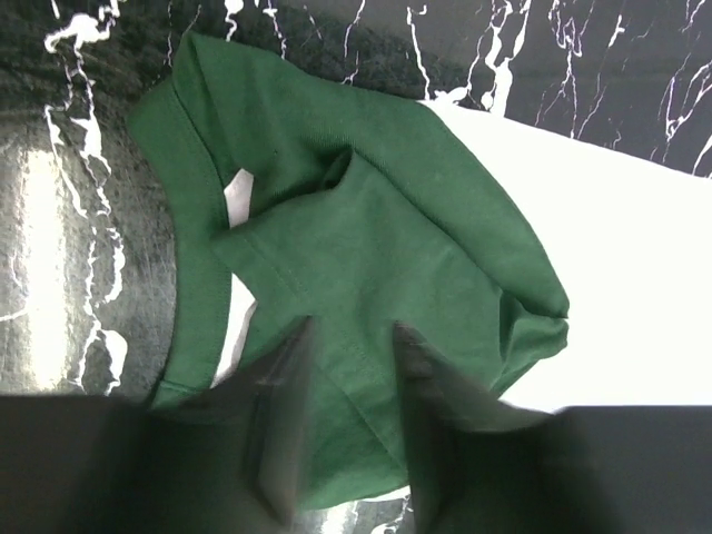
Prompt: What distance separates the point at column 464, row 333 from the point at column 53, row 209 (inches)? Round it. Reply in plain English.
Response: My estimate is 8 in.

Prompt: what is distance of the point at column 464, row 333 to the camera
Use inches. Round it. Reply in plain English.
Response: About 10 in from the camera.

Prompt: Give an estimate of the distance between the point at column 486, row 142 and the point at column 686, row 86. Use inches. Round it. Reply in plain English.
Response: About 6 in apart.

